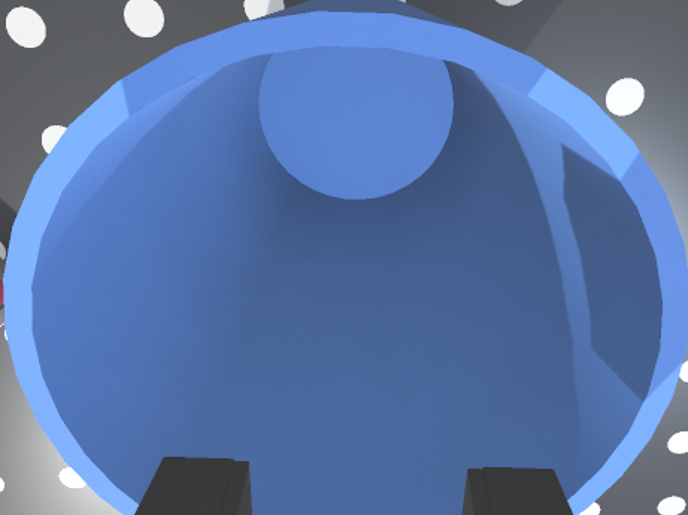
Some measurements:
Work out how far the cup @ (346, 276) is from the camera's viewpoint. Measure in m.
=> 0.15 m
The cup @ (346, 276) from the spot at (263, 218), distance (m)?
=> 0.02 m
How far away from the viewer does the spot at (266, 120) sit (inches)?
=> 7 in
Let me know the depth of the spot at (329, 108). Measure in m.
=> 0.17 m
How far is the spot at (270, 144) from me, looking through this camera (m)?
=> 0.18 m
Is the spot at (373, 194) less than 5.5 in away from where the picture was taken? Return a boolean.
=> False
